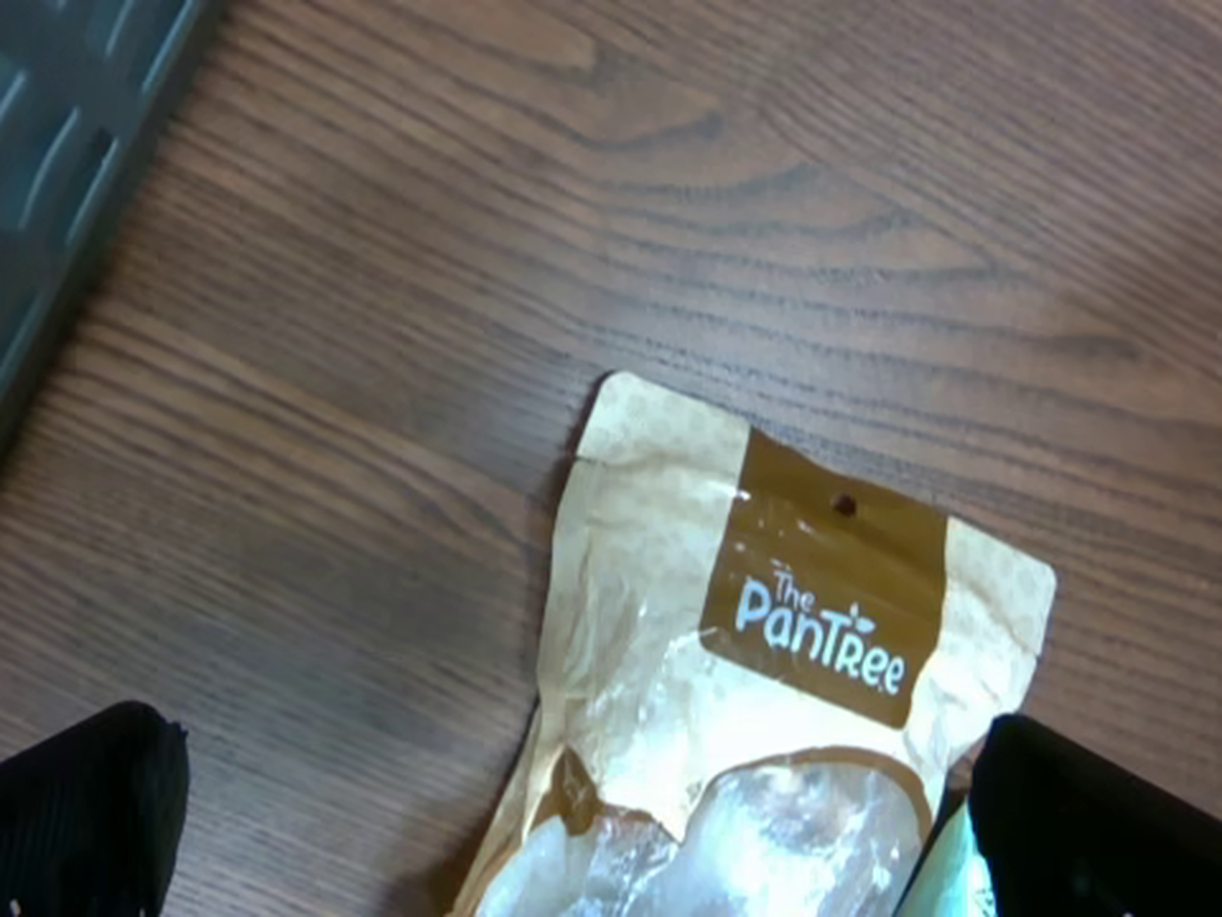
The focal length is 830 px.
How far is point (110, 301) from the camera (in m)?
0.221
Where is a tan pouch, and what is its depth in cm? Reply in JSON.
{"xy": [795, 625], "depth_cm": 21.6}
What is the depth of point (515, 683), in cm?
24.1
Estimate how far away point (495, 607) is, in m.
0.238
